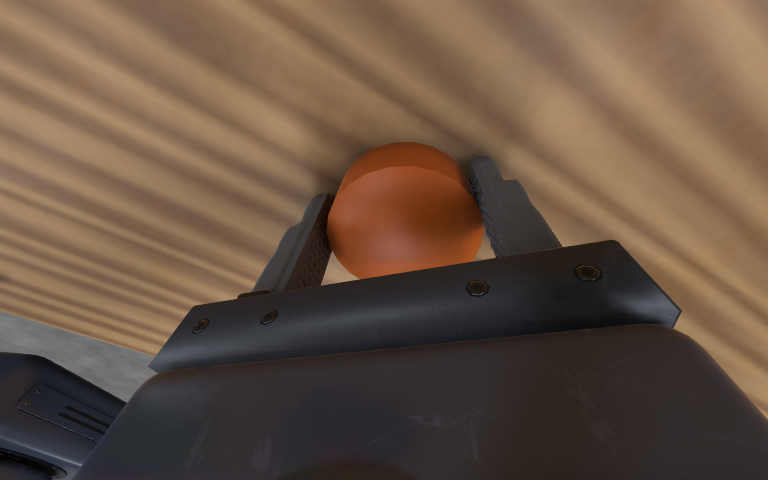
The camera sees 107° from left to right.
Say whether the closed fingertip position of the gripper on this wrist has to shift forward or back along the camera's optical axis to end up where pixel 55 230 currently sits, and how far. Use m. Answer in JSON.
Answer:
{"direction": "forward", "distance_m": 0.036}

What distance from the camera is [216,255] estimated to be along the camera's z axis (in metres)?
0.194

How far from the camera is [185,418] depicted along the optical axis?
5.5cm

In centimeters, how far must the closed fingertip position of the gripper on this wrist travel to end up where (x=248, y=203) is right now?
8.8

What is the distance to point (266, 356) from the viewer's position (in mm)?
63

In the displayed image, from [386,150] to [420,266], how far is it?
0.056 m

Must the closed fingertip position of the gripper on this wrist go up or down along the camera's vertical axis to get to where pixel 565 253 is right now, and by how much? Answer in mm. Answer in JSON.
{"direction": "down", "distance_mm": 28}

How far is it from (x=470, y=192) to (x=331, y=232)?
6.5 cm

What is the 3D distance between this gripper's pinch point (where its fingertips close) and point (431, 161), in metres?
0.035

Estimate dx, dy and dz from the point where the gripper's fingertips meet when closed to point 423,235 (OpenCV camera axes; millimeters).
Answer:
(9, 23, -28)

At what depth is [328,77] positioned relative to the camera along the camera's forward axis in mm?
123

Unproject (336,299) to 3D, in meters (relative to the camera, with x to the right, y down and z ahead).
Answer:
(-0.012, 0.014, 0.070)

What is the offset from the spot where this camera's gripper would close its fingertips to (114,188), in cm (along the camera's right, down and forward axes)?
(-16.4, -0.4, 1.2)

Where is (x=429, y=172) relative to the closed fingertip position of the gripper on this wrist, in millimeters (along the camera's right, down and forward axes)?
(10, -2, -39)

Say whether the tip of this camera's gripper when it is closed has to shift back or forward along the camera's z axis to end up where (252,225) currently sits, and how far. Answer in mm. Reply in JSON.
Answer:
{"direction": "forward", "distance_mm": 22}

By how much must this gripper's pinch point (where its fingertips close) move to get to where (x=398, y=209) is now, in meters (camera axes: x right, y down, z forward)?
(-0.002, 0.013, -0.036)

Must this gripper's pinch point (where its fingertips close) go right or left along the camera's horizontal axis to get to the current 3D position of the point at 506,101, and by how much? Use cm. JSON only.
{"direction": "right", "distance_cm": 4.5}

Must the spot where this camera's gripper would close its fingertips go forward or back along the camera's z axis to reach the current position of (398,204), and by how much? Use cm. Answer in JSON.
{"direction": "back", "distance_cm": 3.7}

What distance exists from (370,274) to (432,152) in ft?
0.213

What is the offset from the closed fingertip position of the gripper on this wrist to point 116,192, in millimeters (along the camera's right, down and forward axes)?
(-165, -2, 14)
